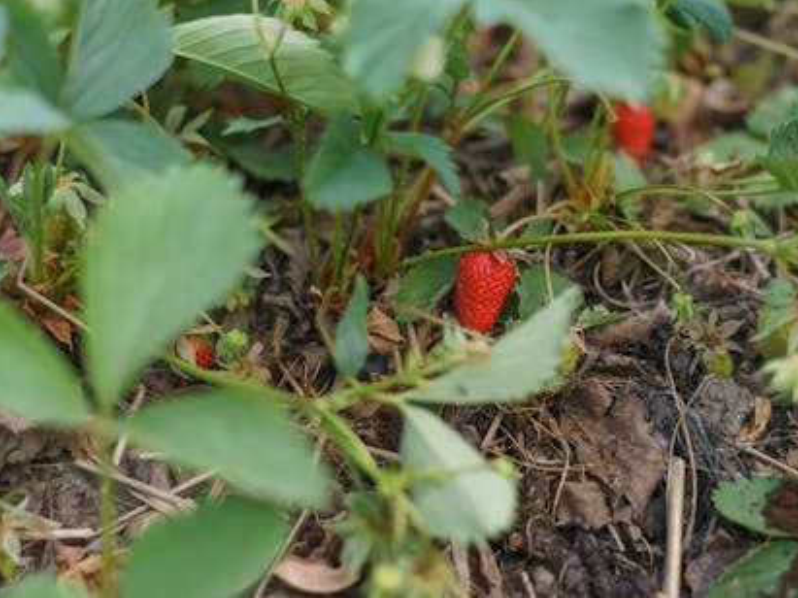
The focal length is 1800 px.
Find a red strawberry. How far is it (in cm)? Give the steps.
Location: (482, 288)
Endpoints: (472, 329), (494, 251)
Size in the image = sqrt((494 - 472)^2 + (329 - 251)^2) = 81 px
True size ≈ 2.8 cm
Depth = focal length * true size / size in the image = 1800 * 2.8 / 81 = 62.2 cm
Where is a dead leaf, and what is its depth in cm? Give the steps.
Location: (313, 575)
Endpoints: (274, 569), (356, 581)
Size in the image = sqrt((356 - 274)^2 + (581 - 569)^2) = 83 px
True size ≈ 2.6 cm
Depth = focal length * true size / size in the image = 1800 * 2.6 / 83 = 56.4 cm
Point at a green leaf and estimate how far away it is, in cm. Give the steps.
Location: (160, 266)
Endpoints: (92, 381), (220, 169)
Size in the image = sqrt((220 - 92)^2 + (381 - 169)^2) = 248 px
True size ≈ 6.7 cm
Depth = focal length * true size / size in the image = 1800 * 6.7 / 248 = 48.6 cm
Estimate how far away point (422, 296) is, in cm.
64.2
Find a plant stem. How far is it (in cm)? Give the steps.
Location: (303, 199)
Endpoints: (296, 113), (315, 284)
Size in the image = sqrt((315 - 296)^2 + (284 - 113)^2) = 172 px
True size ≈ 5.8 cm
Depth = focal length * true size / size in the image = 1800 * 5.8 / 172 = 60.7 cm
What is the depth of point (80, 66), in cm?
53.3
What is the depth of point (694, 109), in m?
0.802
